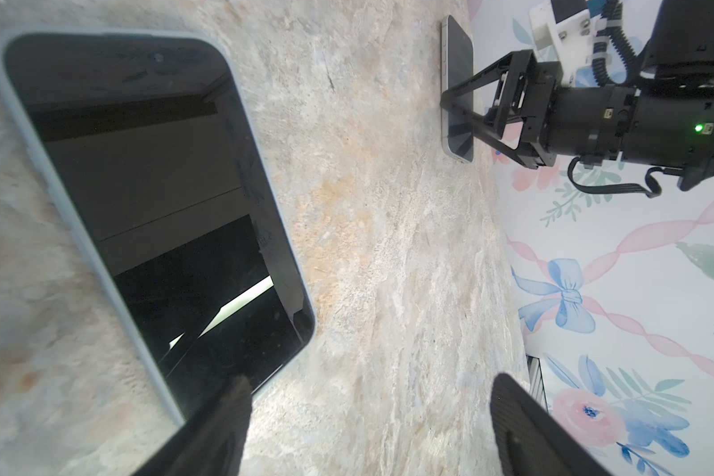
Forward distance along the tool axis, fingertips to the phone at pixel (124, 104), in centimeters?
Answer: 5.4 centimeters
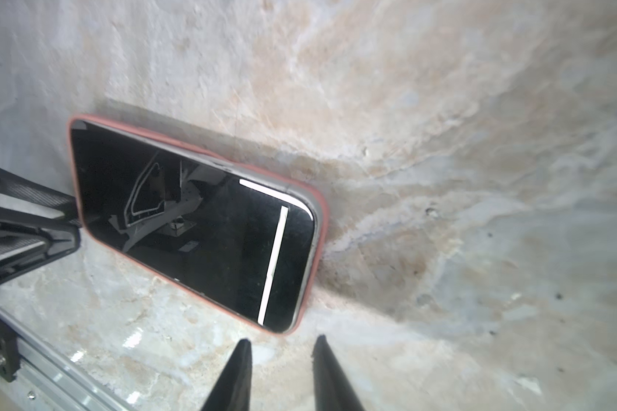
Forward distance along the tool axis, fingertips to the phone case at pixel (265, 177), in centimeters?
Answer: 4.0 centimeters
